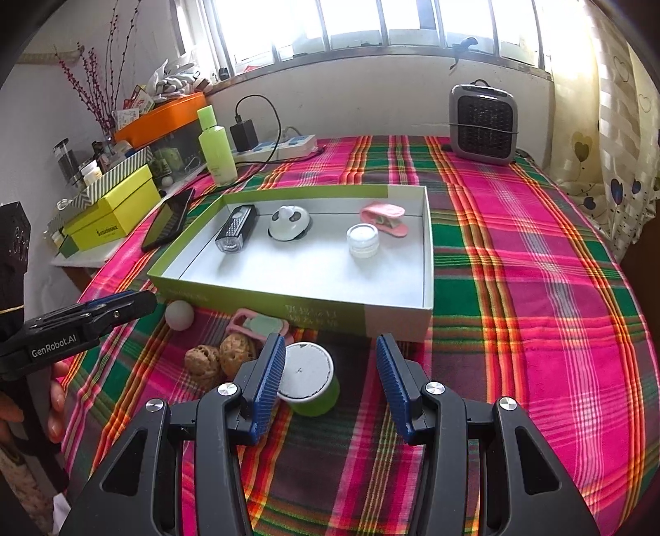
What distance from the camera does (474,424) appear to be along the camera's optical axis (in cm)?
6.1

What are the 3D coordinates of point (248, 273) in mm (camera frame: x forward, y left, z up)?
(225, 73, 3)

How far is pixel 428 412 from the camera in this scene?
70mm

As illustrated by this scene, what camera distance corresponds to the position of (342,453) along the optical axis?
4.41 inches

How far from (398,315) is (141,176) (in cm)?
56.9

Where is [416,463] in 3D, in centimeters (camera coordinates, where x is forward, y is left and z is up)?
(10.0, -4.6, -9.7)

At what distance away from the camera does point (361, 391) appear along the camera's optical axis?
137 mm

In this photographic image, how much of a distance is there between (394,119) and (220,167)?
0.421 metres

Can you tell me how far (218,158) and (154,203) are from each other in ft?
0.714

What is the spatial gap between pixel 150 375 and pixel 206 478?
0.173 meters

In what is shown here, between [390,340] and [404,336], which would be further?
[404,336]

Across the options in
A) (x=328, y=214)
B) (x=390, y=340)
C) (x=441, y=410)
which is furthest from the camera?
(x=328, y=214)

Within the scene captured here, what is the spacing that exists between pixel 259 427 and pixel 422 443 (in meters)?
0.053

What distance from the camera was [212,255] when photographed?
25.7 centimetres

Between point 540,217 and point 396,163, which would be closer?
point 540,217

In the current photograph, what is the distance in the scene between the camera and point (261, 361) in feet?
0.312

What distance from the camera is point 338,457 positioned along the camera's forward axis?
4.36 inches

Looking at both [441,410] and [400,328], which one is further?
[400,328]

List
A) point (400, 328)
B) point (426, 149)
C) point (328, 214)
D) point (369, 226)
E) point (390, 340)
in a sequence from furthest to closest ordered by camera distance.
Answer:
1. point (426, 149)
2. point (328, 214)
3. point (369, 226)
4. point (400, 328)
5. point (390, 340)

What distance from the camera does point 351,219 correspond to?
0.840 ft

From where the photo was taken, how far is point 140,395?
0.486 feet

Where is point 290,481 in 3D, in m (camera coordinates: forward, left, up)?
(0.103, 0.020, -0.110)

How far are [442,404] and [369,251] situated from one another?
0.154 m
